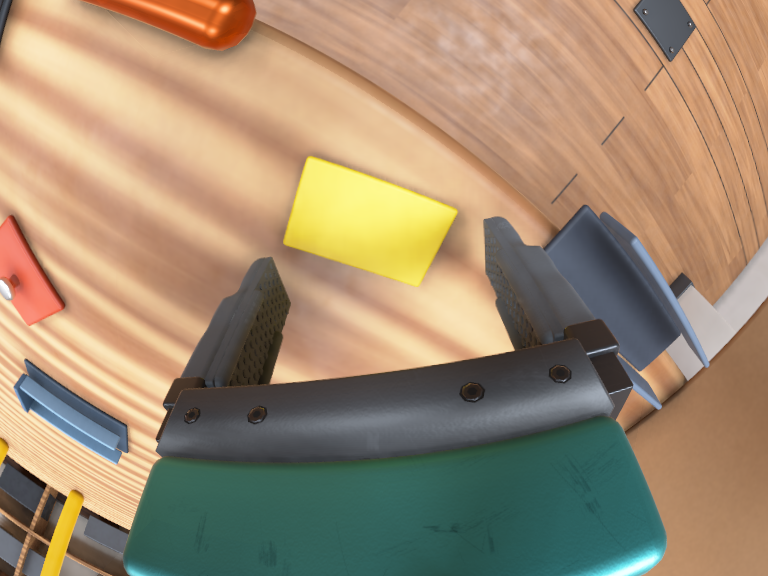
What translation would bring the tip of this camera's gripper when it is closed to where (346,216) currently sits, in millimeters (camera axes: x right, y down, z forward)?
(-16, -22, 4)

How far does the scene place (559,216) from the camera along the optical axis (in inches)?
38.69

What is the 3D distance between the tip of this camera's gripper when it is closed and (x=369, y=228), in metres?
0.02

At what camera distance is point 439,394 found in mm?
61

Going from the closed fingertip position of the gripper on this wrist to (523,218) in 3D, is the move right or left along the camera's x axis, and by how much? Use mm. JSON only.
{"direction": "right", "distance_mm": 73}

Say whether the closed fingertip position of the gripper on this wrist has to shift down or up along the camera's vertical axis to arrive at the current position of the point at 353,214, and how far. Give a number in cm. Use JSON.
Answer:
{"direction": "up", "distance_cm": 2.3}

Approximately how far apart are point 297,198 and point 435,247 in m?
0.07

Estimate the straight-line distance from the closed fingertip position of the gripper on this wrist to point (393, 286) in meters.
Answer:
0.03

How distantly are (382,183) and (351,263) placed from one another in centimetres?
4.5

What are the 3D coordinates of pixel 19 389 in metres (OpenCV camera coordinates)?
(-0.422, 0.117, 0.218)

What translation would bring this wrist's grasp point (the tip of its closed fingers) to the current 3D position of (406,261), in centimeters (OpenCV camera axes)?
(1.3, -0.2, 1.8)

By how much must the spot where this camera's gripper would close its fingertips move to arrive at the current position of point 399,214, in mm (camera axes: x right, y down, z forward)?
(9, -23, 4)

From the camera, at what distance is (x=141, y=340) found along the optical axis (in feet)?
0.69

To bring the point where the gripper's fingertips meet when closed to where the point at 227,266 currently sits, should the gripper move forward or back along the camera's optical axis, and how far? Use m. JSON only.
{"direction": "forward", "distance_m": 0.022}

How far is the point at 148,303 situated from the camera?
0.19 meters

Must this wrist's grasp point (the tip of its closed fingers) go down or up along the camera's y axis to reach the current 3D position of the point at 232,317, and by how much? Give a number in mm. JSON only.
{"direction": "down", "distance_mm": 22}

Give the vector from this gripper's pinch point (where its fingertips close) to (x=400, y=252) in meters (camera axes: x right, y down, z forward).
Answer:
(0.010, -0.006, 0.015)

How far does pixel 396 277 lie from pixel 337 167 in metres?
0.06

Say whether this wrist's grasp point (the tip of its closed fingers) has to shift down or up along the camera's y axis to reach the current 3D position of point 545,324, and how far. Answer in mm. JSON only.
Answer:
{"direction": "down", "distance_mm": 21}

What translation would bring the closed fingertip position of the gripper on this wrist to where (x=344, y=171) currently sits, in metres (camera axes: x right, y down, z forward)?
(-0.016, -0.040, -0.009)
